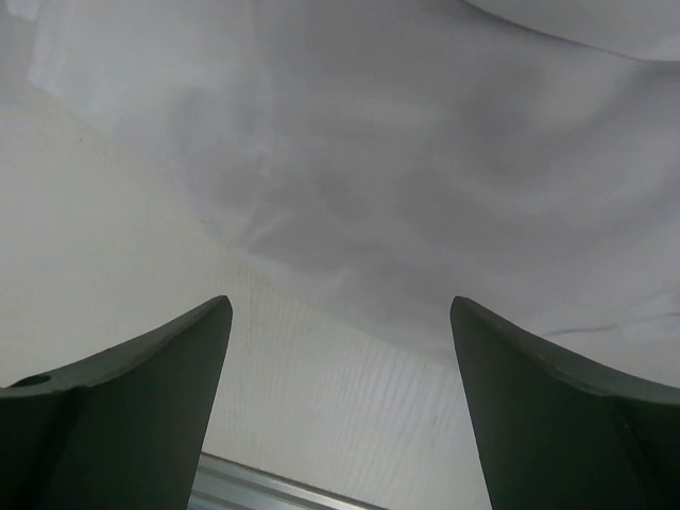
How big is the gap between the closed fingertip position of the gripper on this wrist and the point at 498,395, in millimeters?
63

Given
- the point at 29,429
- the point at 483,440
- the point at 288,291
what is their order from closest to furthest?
the point at 29,429 → the point at 483,440 → the point at 288,291

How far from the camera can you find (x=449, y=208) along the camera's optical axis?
19.3 cm

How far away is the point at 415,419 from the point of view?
0.809 ft

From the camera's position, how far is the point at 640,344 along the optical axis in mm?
200

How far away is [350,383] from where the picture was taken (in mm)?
246

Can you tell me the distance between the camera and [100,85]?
0.674ft

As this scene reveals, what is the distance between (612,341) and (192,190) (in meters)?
0.226

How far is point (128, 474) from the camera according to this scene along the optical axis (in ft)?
0.262

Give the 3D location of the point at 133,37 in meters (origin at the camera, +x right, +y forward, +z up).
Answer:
(-0.097, 0.193, 0.105)

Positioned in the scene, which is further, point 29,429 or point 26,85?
point 26,85

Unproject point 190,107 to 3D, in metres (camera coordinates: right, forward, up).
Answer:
(-0.073, 0.200, 0.074)

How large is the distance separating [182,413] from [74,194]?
0.188 meters

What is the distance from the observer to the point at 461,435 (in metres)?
0.244

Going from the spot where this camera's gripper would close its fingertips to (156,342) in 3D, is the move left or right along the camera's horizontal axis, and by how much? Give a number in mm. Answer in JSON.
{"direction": "left", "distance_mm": 42}

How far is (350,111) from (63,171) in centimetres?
16.7

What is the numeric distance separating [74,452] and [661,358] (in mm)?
241

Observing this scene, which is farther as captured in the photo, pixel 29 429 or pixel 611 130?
pixel 611 130

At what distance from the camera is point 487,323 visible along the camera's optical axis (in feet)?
0.380

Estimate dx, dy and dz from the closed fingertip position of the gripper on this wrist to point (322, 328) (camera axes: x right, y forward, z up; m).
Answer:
(-0.009, 0.085, -0.021)

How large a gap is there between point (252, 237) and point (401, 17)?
0.409 feet

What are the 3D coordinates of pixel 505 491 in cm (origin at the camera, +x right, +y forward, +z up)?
(4.1, 10.2, -5.7)

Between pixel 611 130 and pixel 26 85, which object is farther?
pixel 26 85

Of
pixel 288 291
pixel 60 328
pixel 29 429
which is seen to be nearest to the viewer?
pixel 29 429

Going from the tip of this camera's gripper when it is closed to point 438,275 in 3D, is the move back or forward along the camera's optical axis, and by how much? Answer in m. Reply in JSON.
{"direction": "forward", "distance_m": 0.058}

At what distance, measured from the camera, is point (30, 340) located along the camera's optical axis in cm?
29.4

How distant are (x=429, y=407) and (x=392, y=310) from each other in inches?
2.63
